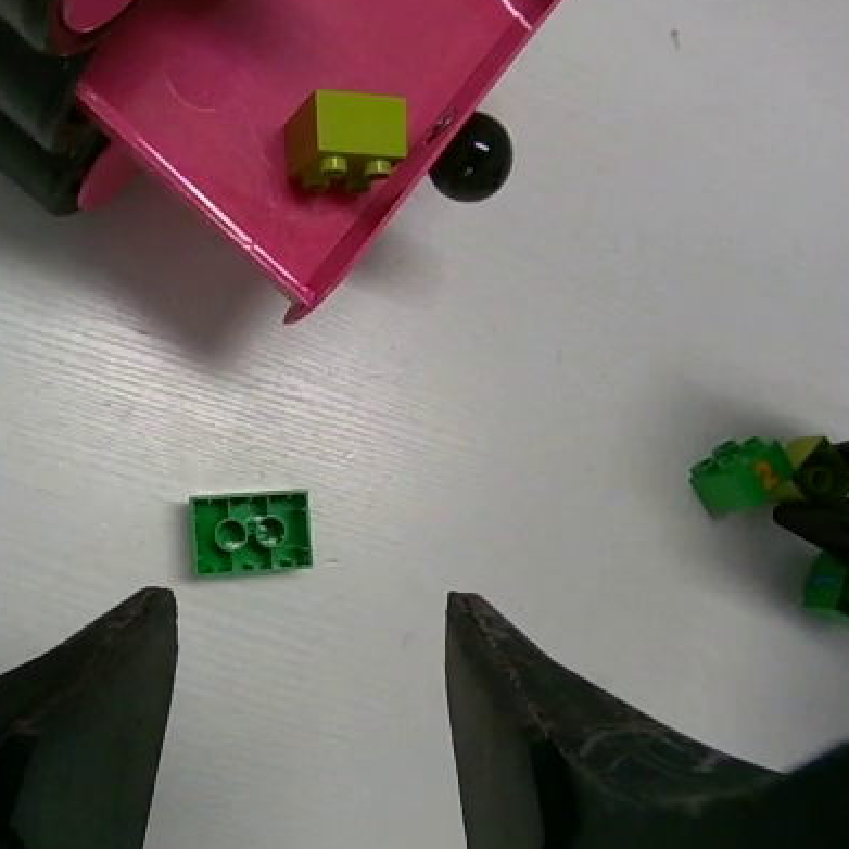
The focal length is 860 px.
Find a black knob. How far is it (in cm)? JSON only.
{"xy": [472, 168], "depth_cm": 29.6}
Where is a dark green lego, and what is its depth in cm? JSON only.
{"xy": [255, 533], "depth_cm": 34.4}
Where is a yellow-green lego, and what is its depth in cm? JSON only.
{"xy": [346, 137], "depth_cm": 27.3}
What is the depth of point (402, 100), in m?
0.278
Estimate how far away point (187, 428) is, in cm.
35.3
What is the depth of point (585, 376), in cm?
40.8
